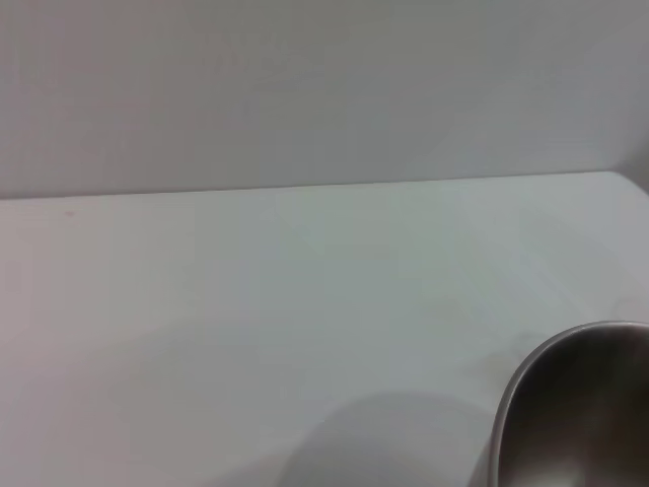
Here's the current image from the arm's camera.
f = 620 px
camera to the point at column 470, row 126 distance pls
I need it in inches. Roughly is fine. 20 inches
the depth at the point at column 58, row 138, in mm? 345 millimeters
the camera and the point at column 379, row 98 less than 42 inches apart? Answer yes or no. yes
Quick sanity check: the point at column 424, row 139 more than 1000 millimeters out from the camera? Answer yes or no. no
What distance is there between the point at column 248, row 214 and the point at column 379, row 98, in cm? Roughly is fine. 12 centimeters
